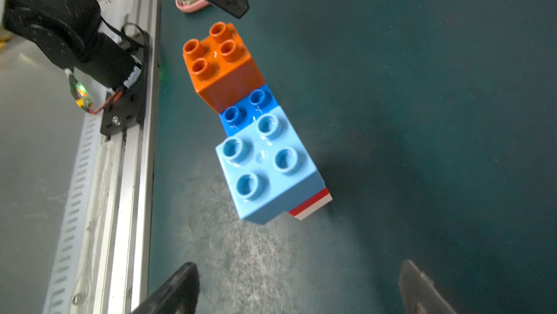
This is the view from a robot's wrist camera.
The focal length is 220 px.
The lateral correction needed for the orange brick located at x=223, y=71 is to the left.
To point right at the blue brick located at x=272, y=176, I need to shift 1 cm to the left and 4 cm up.
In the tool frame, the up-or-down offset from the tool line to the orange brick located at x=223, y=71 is 7 cm up.
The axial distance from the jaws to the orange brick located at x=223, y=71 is 6 cm.
